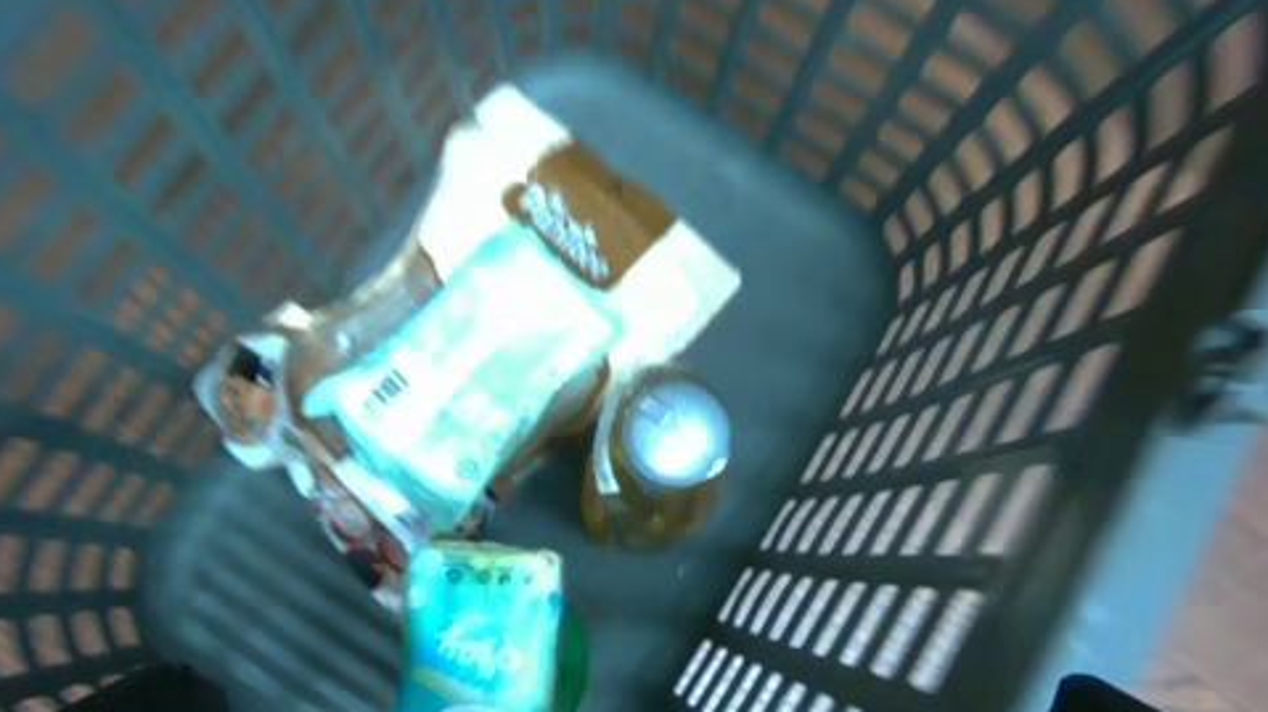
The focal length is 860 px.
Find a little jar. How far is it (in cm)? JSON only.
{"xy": [663, 445], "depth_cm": 24.8}
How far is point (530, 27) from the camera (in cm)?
41.4
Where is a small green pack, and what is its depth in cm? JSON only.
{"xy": [483, 697], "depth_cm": 27.6}
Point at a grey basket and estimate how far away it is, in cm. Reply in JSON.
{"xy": [1020, 326], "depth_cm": 27.4}
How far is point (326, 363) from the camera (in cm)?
36.2
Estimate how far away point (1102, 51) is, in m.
0.277
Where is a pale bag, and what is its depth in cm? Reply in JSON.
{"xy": [448, 382], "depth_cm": 35.8}
